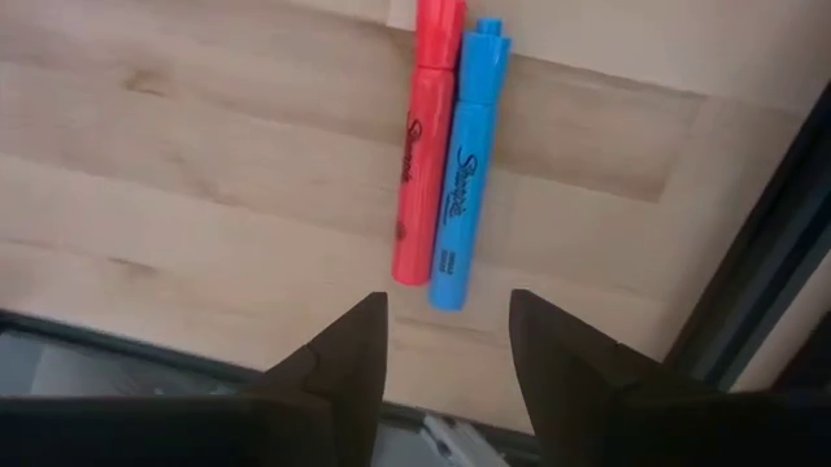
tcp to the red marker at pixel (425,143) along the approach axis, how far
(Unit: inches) 3
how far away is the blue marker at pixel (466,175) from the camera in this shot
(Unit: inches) 7
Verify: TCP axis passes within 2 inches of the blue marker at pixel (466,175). Yes
